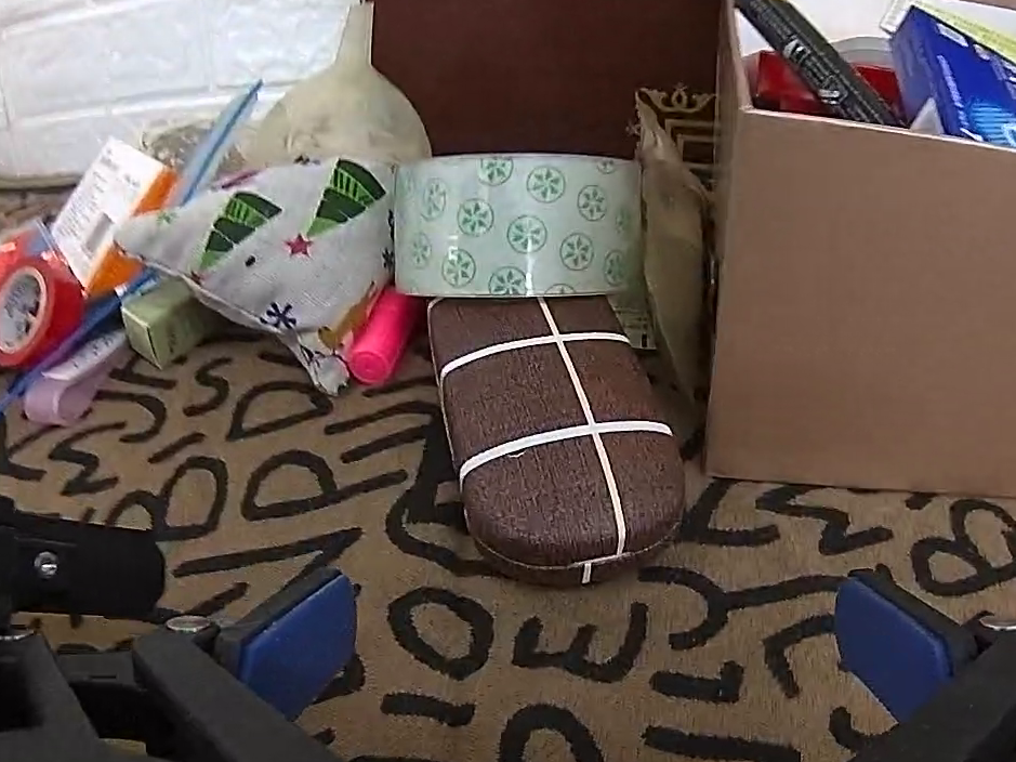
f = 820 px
Prompt: When the printed fabric pouch is pulled away from the green patterned tape roll at [520, 225], which side of the printed fabric pouch goes last, right or left?
Response: right

Prompt: If the robot turned its wrist camera as little as possible so that the red tape roll at [17, 306] ended up dead centre, would it turn right or left?
Response: left

Prompt: From the camera's spot, on which side of the green patterned tape roll at [520, 225] should I tell someone to look for the red tape roll at [17, 306], right or left?
Response: left

